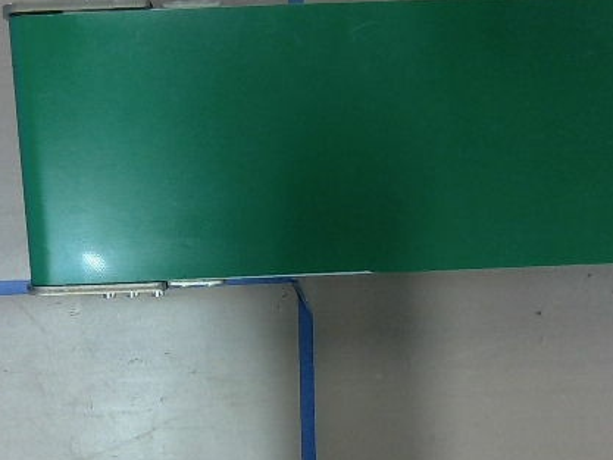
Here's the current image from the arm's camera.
Which has more distance from the camera: the spot at pixel (52, 71) or the spot at pixel (452, 394)? The spot at pixel (452, 394), it's more distant.
Find the distance between the spot at pixel (472, 232) and the camera. The camera is 15.8 inches from the spot at pixel (472, 232).
As seen in the photo, which lies farther from the camera: the spot at pixel (185, 299) or the spot at pixel (234, 94)? The spot at pixel (185, 299), it's more distant.
Give the 3D distance separating the spot at pixel (234, 94) and the spot at pixel (263, 197). About 2.3 inches, straight-line.
please estimate depth for the spot at pixel (263, 197) About 15.3 inches.
Find the distance between the spot at pixel (235, 328) and the spot at pixel (452, 394). It's about 6.2 inches.
The spot at pixel (185, 299) is how far from the spot at pixel (472, 232)? I get 7.5 inches.
